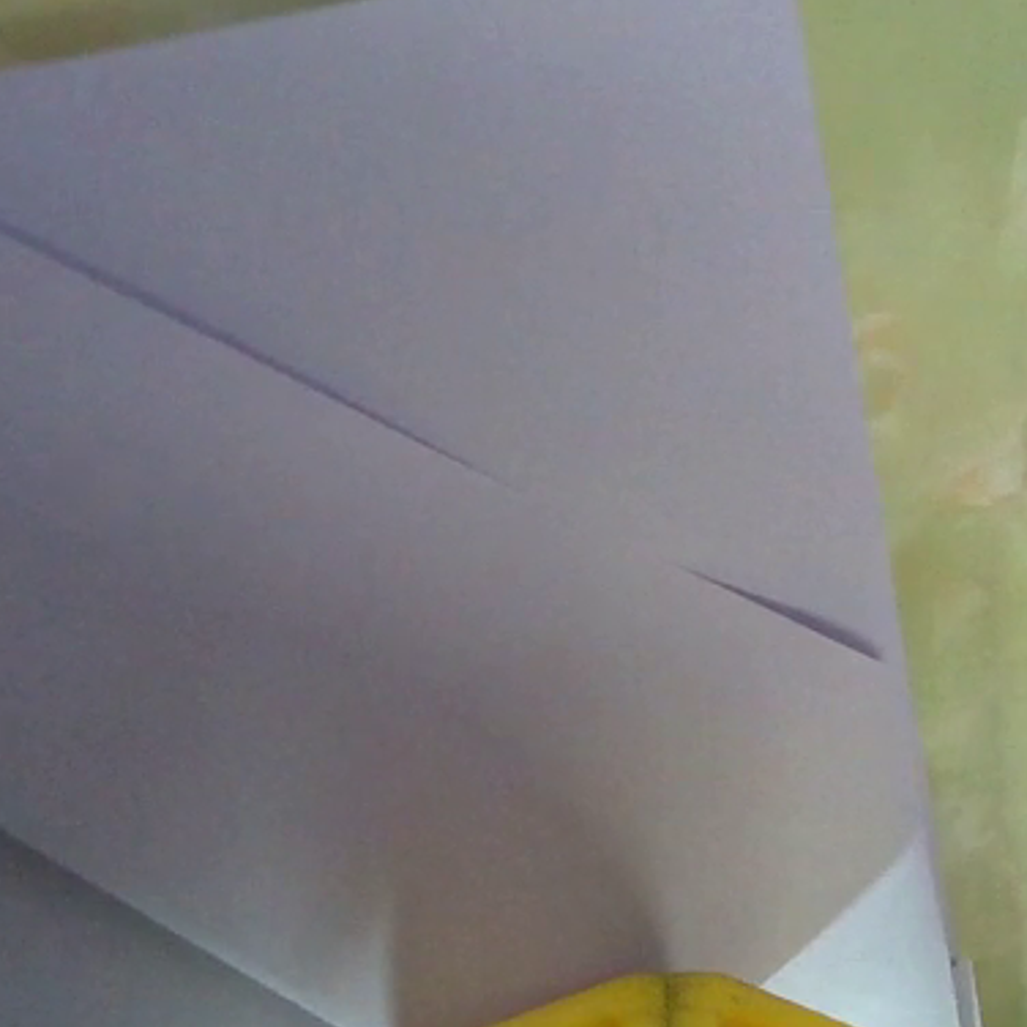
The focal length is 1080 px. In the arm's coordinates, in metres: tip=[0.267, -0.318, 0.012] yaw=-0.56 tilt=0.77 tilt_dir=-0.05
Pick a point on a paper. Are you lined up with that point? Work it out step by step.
Paper: pixel (531, 238)
Where the gripper would land if it went straight down: (667, 962)
Error right in the picture ≈ -0.015 m
Error up in the picture ≈ 0.060 m
Picture right, in the arm's axes = (cos(yaw), sin(yaw)) = (cos(-0.56), sin(-0.56)) = (0.847, -0.531)
Picture up, in the arm's axes = (-sin(yaw), cos(yaw)) = (0.531, 0.847)
Move = error right · picture right + error up · picture up = -0.015 · (0.847, -0.531) + 0.060 · (0.531, 0.847) = (0.019, 0.059) m
Goal = tip + move = (0.267, -0.318) + (0.019, 0.059) = (0.286, -0.259) m
Length of the move = √(0.019² + 0.059²) = 0.062 m
Lined up (within 0.02 m)? 0.062 ≥ 0.02, so no
